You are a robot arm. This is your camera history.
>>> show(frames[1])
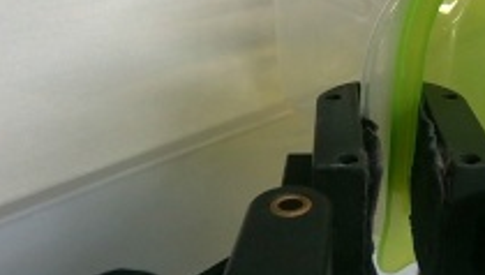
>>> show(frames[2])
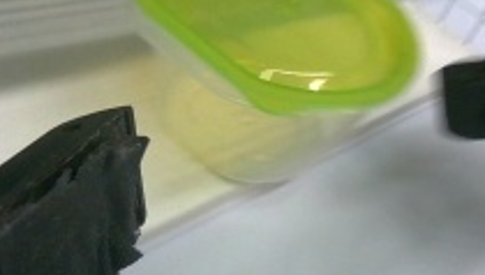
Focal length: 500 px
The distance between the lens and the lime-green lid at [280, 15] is 19 centimeters.
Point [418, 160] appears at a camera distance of 26 centimeters.
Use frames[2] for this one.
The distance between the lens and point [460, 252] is 22 centimeters.
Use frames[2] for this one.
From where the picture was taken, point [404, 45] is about 19 centimeters away.
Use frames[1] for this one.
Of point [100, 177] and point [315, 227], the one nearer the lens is point [315, 227].
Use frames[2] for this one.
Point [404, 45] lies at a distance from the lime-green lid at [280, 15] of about 5 centimeters.
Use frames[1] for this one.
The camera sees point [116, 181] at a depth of 16 centimeters.
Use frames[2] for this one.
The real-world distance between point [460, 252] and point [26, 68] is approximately 20 centimeters.
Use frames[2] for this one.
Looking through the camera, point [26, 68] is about 21 centimeters away.
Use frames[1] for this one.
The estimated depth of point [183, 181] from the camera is 16 centimeters.
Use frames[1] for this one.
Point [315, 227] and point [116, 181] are 10 centimeters apart.
